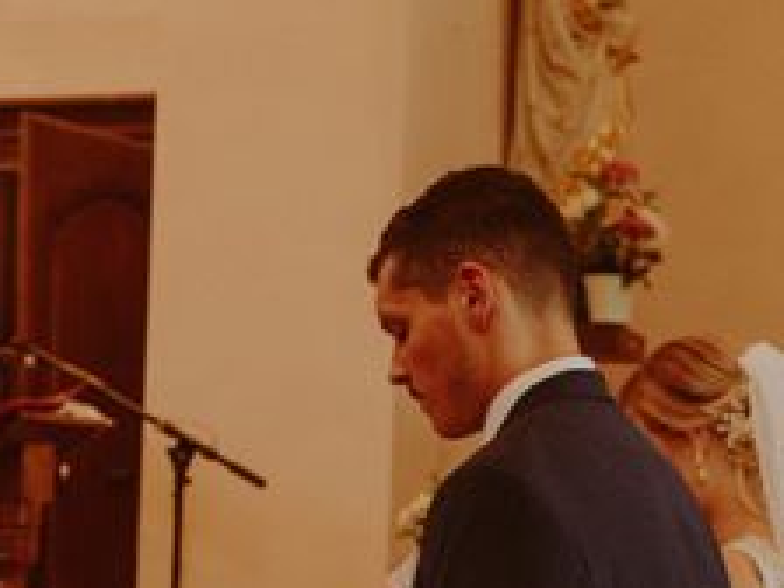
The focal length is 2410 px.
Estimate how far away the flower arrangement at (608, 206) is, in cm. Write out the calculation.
Endpoints: (596, 144), (634, 285)
Actual span ≈ 35.9 cm
Span in the image = √((634 - 596)² + (285 - 144)²) = 146 px
Depth = focal length · actual span / span in the image = 2410 · 35.9 / 146 = 592.6 cm
